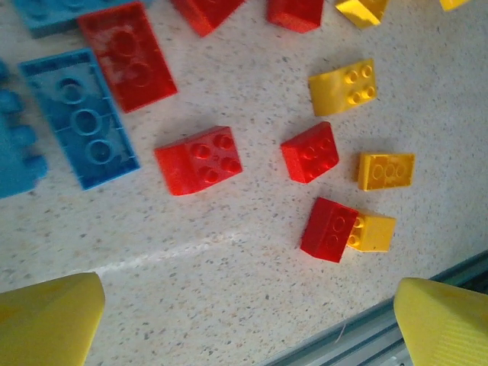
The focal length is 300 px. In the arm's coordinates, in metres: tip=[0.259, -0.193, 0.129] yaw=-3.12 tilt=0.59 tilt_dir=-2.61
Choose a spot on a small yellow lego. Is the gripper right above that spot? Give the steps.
Small yellow lego: pixel (338, 91)
Spot straight below the gripper: (158, 204)
Offset right in the image ≈ 0.134 m
Offset up in the image ≈ 0.076 m
Image right, in the arm's axes = (cos(yaw), sin(yaw)) = (cos(-3.12), sin(-3.12)) = (-1.000, -0.022)
Image up, in the arm's axes = (-sin(yaw), cos(yaw)) = (0.022, -1.000)
Move = offset right × image right + offset up × image up = 0.134 × (-1.000, -0.022) + 0.076 × (0.022, -1.000) = (-0.132, -0.079) m
Target = tip + move = (0.259, -0.193) + (-0.132, -0.079) = (0.127, -0.272) m
Distance to move = √((-0.132)² + (-0.079)²) = 0.154 m
Lined up (within 0.02 m)? 0.154 ≥ 0.02, so no
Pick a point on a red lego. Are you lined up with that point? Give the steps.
Red lego: pixel (119, 34)
Spot straight below the gripper: (158, 204)
Offset right in the image ≈ -0.020 m
Offset up in the image ≈ 0.095 m
Image right, in the arm's axes = (cos(yaw), sin(yaw)) = (cos(-3.12), sin(-3.12)) = (-1.000, -0.022)
Image up, in the arm's axes = (-sin(yaw), cos(yaw)) = (0.022, -1.000)
Move = offset right × image right + offset up × image up = -0.020 × (-1.000, -0.022) + 0.095 × (0.022, -1.000) = (0.022, -0.095) m
Target = tip + move = (0.259, -0.193) + (0.022, -0.095) = (0.281, -0.288) m
Distance to move = √(0.022² + (-0.095)²) = 0.098 m
Lined up (within 0.02 m)? 0.098 ≥ 0.02, so no
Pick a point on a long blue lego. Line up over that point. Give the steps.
Long blue lego: pixel (66, 81)
Spot straight below the gripper: (158, 204)
Offset right in the image ≈ -0.044 m
Offset up in the image ≈ 0.072 m
Image right, in the arm's axes = (cos(yaw), sin(yaw)) = (cos(-3.12), sin(-3.12)) = (-1.000, -0.022)
Image up, in the arm's axes = (-sin(yaw), cos(yaw)) = (0.022, -1.000)
Move = offset right × image right + offset up × image up = -0.044 × (-1.000, -0.022) + 0.072 × (0.022, -1.000) = (0.046, -0.071) m
Target = tip + move = (0.259, -0.193) + (0.046, -0.071) = (0.305, -0.264) m
Distance to move = √(0.046² + (-0.071)²) = 0.085 m
Lined up before moving (within 0.02 m)? 0.085 ≥ 0.02, so no
